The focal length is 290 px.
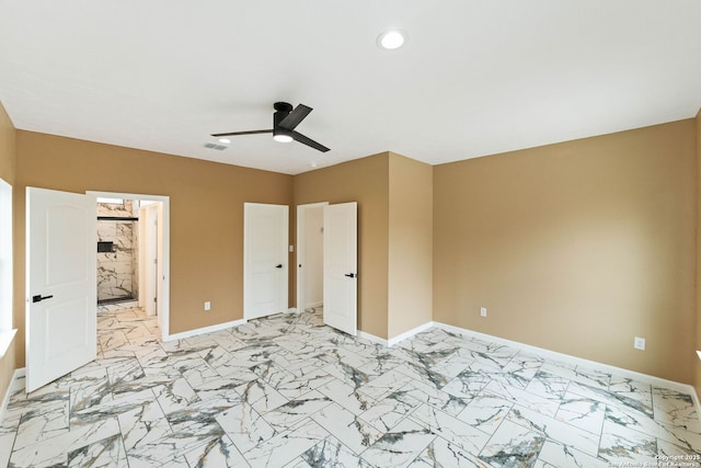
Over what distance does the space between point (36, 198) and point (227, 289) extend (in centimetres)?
252

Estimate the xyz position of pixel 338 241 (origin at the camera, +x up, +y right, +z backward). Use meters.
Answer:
(-0.12, -0.18, -4.61)

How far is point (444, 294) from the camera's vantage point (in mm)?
4727

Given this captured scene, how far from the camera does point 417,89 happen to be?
229cm

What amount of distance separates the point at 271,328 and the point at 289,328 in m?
0.31

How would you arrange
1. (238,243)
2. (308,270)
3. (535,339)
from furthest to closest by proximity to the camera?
(308,270) > (238,243) > (535,339)

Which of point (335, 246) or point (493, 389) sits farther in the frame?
point (335, 246)

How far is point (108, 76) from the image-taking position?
212cm

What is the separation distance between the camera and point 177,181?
4.27 meters

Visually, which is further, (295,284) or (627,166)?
(295,284)

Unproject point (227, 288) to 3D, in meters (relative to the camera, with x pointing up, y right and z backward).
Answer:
(-0.90, -2.03, -4.78)

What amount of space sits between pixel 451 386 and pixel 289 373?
5.72ft

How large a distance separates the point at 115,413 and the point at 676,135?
19.3ft

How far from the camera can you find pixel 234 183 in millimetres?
4852

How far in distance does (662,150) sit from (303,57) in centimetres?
366

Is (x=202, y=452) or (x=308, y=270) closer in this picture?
(x=202, y=452)

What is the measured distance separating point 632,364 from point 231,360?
14.9 feet

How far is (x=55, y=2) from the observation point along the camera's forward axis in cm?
143

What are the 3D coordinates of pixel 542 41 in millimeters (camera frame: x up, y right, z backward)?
(1134, 1131, -1711)

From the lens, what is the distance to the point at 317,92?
7.70 feet

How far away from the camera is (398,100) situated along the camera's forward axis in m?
2.49

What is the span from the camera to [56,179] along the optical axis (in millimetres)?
3354

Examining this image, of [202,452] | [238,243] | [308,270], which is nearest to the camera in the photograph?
[202,452]
